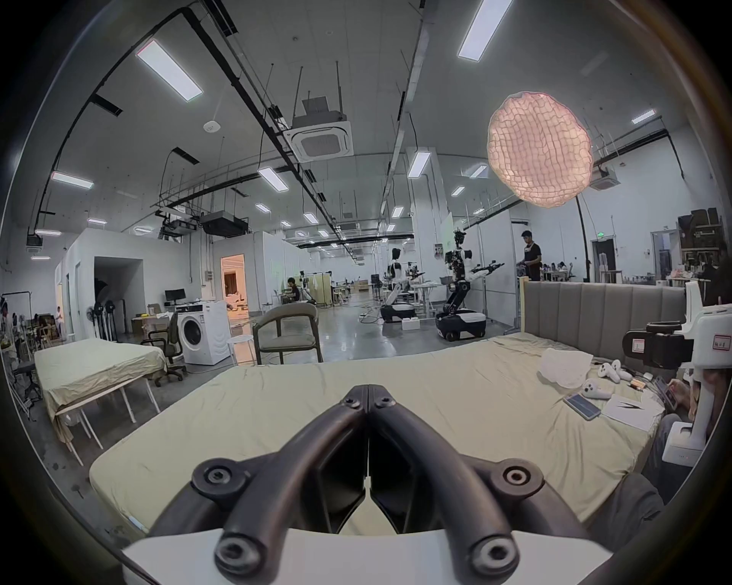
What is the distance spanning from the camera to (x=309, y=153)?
3219 millimetres

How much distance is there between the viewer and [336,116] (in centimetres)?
255.6

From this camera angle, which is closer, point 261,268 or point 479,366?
point 479,366

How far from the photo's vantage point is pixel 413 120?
178.85 inches

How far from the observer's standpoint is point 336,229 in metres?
8.226

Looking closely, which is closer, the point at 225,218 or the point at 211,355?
the point at 211,355

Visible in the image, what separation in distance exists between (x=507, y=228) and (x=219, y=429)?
3576mm

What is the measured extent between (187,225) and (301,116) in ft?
19.771

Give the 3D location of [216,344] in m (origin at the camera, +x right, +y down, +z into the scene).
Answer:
(-2.056, 0.707, 2.450)

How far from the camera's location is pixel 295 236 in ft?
26.671

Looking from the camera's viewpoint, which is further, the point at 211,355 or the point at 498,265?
the point at 498,265

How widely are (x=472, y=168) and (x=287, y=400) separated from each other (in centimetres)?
894.3

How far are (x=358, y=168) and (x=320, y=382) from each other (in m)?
7.610

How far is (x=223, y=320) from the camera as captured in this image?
271.3 centimetres

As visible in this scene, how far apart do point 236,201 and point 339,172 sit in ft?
13.024

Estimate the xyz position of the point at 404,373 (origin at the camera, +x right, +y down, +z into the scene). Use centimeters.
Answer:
(17.8, 38.2, 96.4)

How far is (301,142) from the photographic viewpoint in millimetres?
2872

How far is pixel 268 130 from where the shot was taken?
106.73 inches

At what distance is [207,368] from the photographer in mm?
2229

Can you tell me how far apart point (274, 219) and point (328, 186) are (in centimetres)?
254.1

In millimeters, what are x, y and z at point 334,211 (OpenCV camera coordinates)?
(-1390, -3533, 8827)

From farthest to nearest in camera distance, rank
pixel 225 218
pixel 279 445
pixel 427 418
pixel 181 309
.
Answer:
pixel 225 218 → pixel 181 309 → pixel 427 418 → pixel 279 445

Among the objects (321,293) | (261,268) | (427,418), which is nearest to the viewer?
(427,418)
